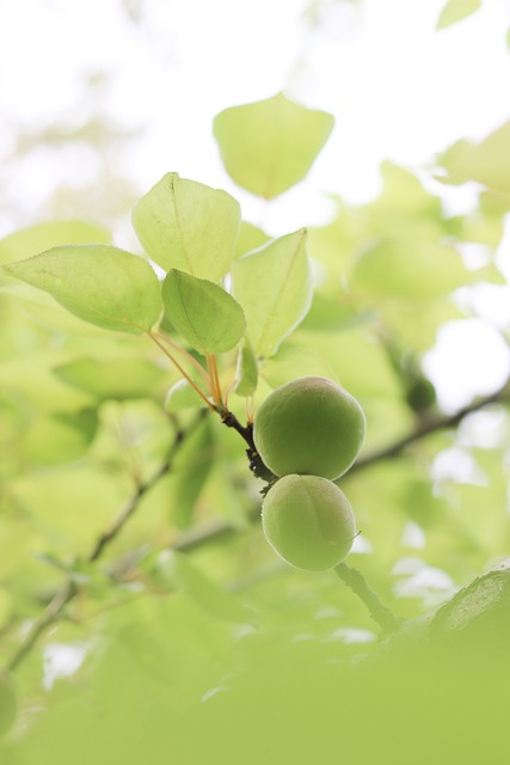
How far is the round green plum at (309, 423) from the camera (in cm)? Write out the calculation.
Edges: (253, 427), (366, 427)
Real size ≈ 3.1 cm
Size in pixels = 366 - 253 = 113 px
Focal length ≈ 2070 px
Depth = focal length · real size / size in pixels = 2070 · 3.1 / 113 = 56.8 cm
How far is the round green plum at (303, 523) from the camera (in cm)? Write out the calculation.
Edges: (308, 475), (308, 571)
Real size ≈ 2.7 cm
Size in pixels = 571 - 475 = 96 px
Depth = focal length · real size / size in pixels = 2070 · 2.7 / 96 = 58.2 cm
